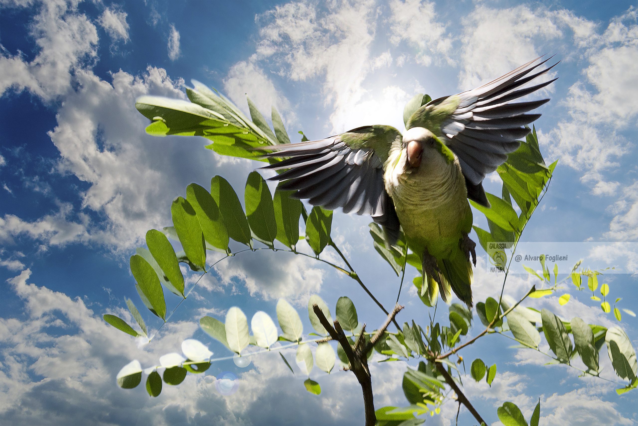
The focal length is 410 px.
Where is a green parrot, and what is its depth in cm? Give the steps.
Pixel: (420, 172)
Opposite edges: (297, 197), (547, 100)
Apparent size = sqrt((547 - 297)**2 + (197 - 100)**2) = 268 px
Actual size ~ 29.0 cm
Depth = focal length * actual size / apparent size = 410 * 29.0 / 268 = 44.4 cm
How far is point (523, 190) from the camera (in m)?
0.443
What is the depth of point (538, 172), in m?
0.432
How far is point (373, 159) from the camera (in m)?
0.461
